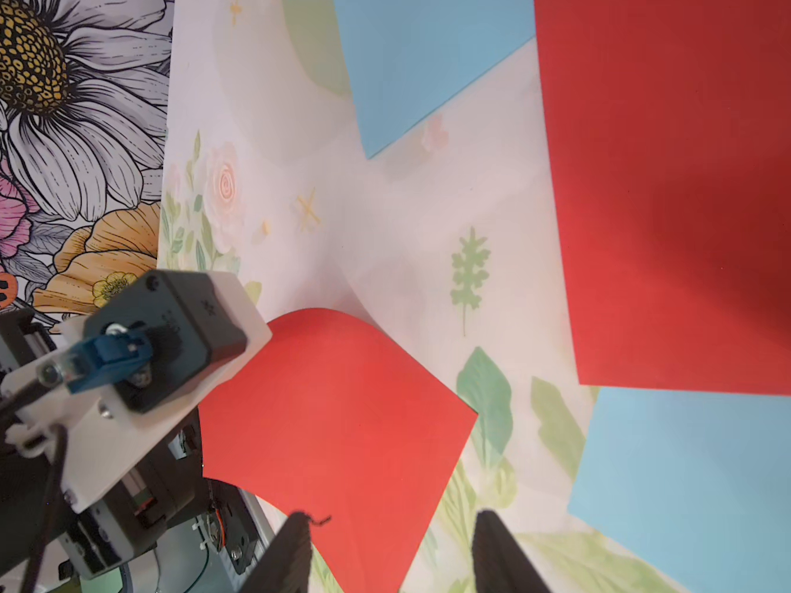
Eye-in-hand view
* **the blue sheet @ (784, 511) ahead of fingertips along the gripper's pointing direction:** 0.8in.
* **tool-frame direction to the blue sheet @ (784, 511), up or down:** Down.
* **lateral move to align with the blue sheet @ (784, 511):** Right by 4.7in.
